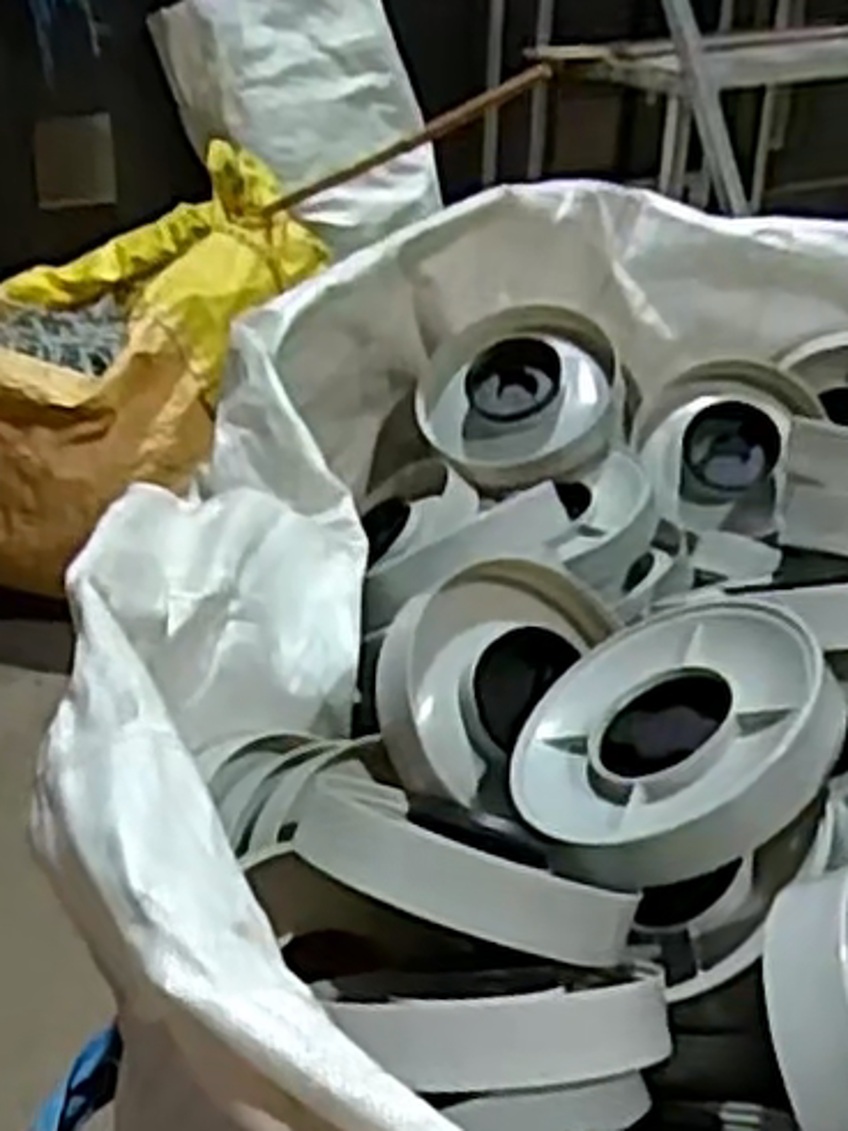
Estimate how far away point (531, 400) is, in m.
1.117
